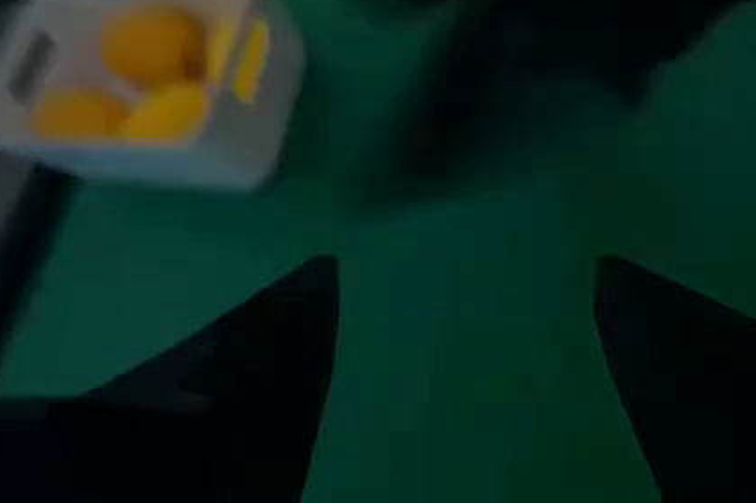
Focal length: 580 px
Prompt: right of the claw: the white bin seen at (45, 58)?
Response: No.

Prompt: Compute the distance along the gripper's forward axis from the finger tips to the white bin seen at (45, 58).
Response: 12.8 inches.

